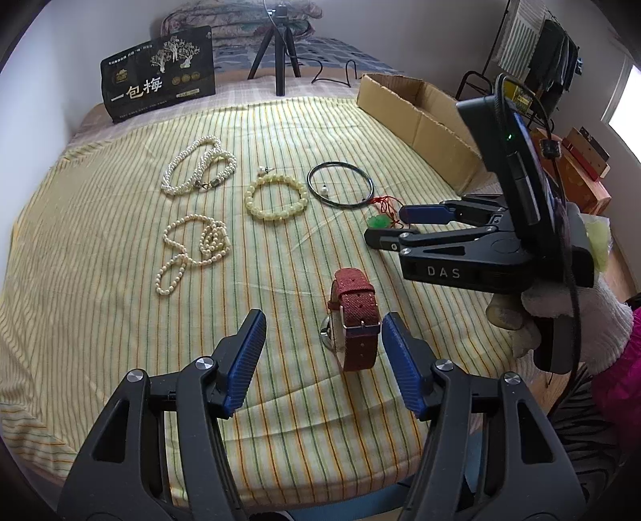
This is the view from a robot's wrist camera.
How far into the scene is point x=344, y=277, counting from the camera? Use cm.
13.7 cm
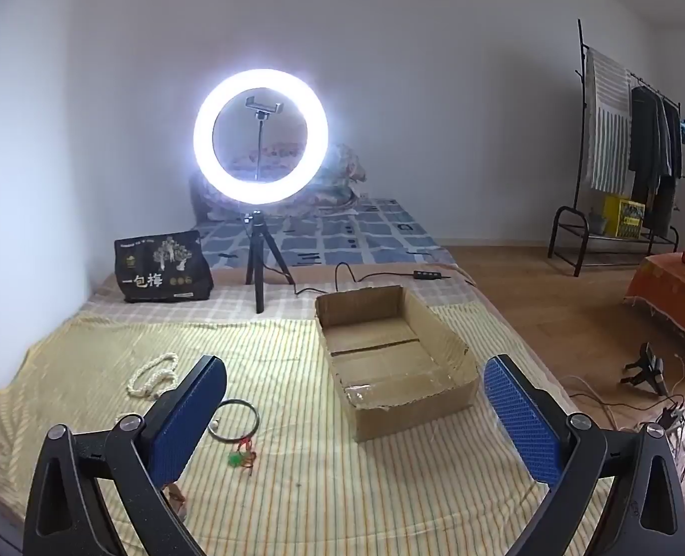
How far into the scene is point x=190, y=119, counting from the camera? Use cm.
112.3 cm
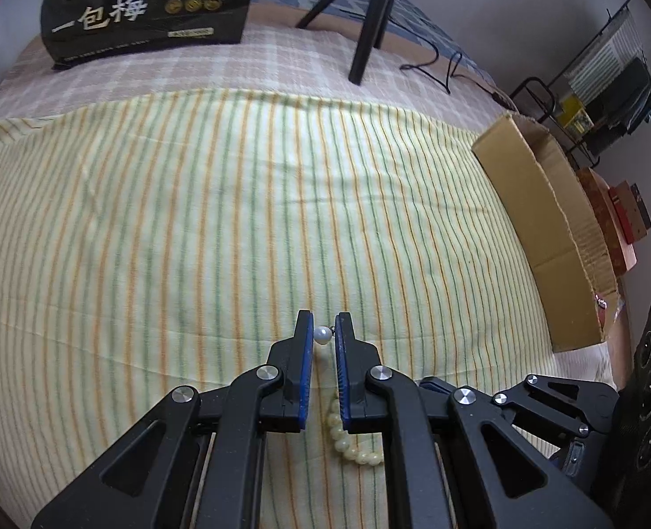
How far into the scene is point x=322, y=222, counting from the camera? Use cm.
15.7 cm
